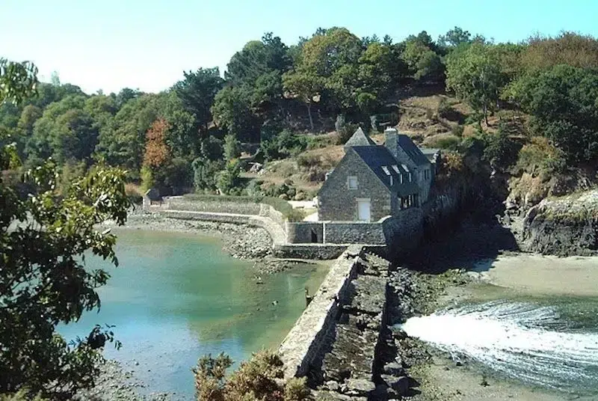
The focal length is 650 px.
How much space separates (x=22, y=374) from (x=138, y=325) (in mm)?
17717

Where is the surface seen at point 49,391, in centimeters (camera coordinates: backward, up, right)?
(-850, -250, -326)

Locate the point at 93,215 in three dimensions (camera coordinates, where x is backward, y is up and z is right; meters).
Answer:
(-8.19, -0.18, -2.60)

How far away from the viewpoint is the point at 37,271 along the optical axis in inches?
336

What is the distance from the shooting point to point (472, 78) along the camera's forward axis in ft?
195

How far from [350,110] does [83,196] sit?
61.8 metres

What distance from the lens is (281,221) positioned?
42.9 m

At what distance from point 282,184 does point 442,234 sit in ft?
57.9

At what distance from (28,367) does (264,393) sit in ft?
16.1

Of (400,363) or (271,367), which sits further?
(400,363)

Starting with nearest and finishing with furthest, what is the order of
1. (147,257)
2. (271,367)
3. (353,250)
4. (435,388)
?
1. (271,367)
2. (435,388)
3. (353,250)
4. (147,257)

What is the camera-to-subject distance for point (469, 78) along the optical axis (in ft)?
198

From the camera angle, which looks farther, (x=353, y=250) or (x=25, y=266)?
(x=353, y=250)

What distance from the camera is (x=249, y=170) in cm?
6319

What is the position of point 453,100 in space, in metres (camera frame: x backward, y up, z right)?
(-69.12, 10.63, 16.44)

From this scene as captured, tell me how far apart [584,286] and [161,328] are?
17932 mm

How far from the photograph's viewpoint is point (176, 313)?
86.2 ft

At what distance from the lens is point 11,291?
8.05m

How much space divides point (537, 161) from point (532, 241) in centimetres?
1200

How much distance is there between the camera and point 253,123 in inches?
2817

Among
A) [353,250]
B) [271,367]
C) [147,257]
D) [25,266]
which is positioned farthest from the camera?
[147,257]

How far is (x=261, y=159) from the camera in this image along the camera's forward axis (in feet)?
213

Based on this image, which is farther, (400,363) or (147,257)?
(147,257)
